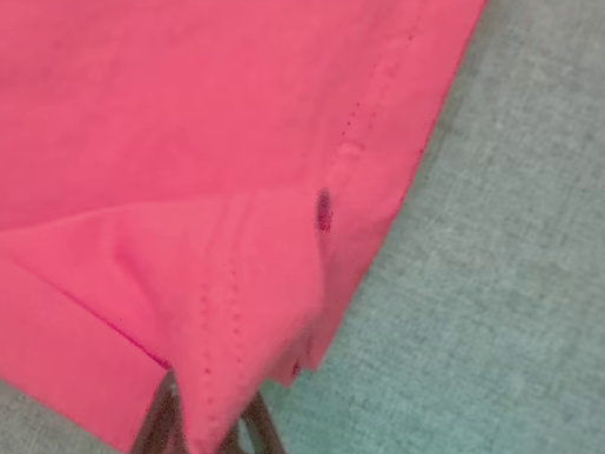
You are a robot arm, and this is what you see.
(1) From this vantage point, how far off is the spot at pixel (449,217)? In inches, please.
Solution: 5.2 inches
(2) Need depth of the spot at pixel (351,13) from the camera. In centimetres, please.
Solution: 13.5 centimetres
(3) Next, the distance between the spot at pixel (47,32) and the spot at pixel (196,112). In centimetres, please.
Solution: 4.0 centimetres
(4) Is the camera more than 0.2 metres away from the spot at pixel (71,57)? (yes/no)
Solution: No
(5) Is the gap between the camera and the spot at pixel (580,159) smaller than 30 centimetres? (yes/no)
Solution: Yes
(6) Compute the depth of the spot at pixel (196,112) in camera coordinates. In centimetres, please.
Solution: 13.1 centimetres
